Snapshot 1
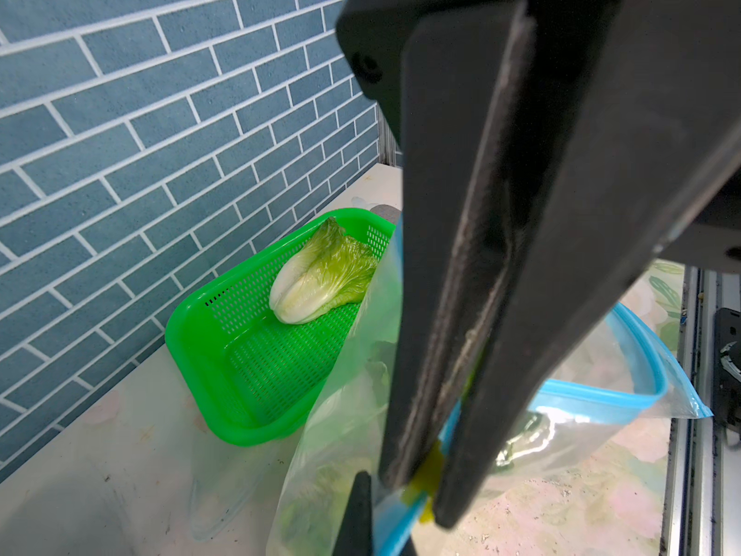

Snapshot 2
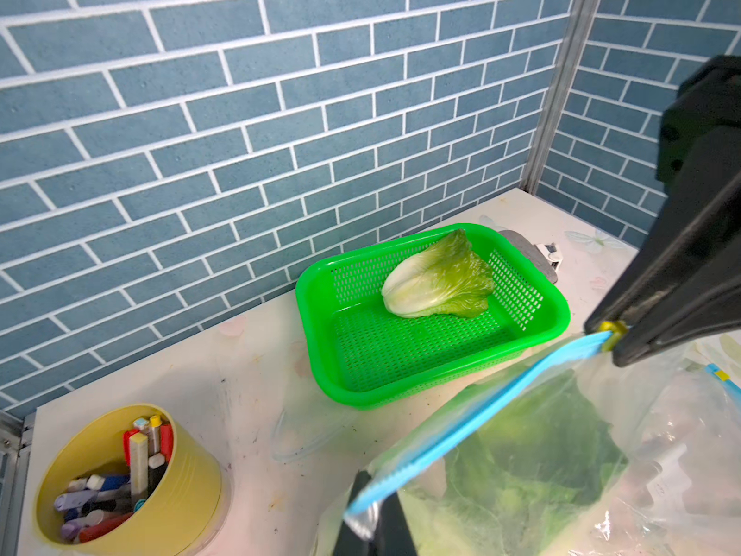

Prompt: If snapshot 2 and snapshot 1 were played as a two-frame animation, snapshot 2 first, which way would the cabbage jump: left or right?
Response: Left.

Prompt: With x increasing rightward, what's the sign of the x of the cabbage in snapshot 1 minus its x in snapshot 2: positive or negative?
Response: Negative.

